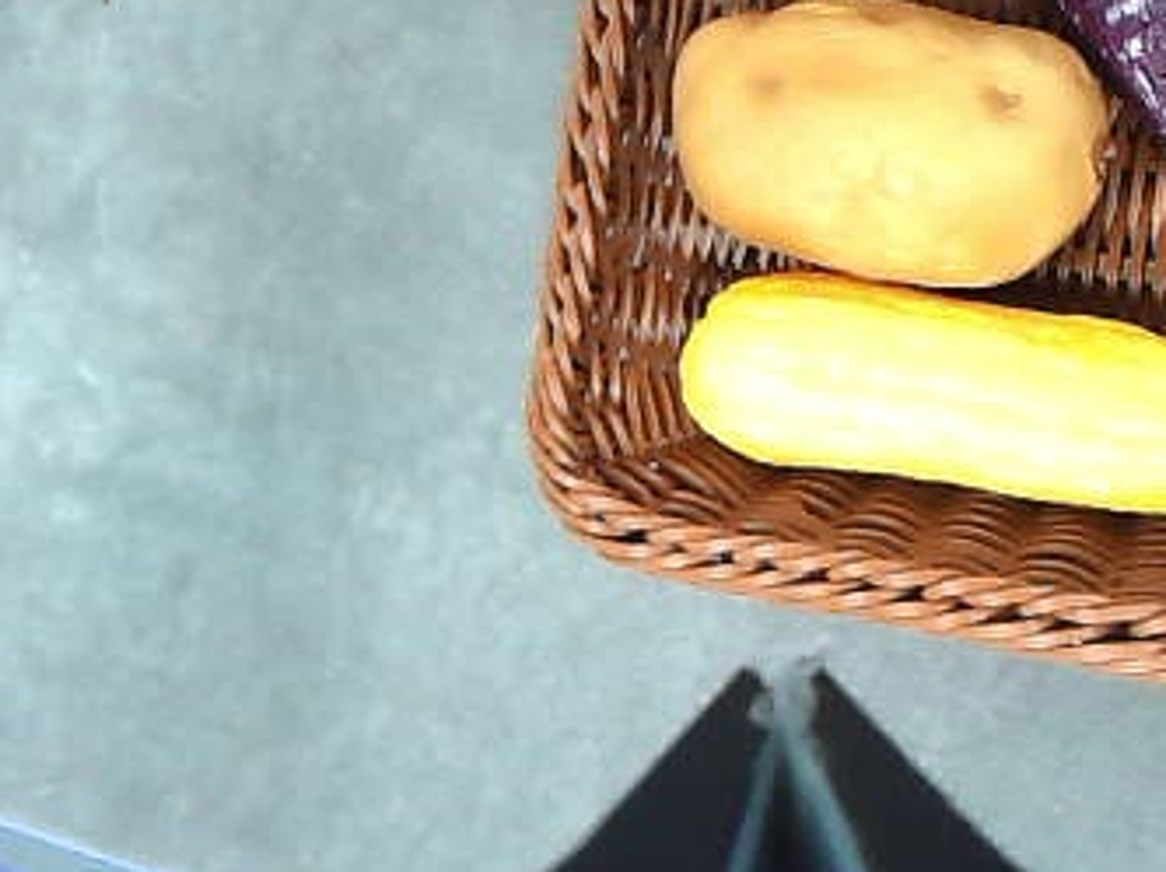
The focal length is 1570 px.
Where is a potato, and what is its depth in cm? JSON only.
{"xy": [870, 138], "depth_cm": 30.6}
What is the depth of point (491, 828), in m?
0.412
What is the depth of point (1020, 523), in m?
0.318
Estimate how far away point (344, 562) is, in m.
0.437
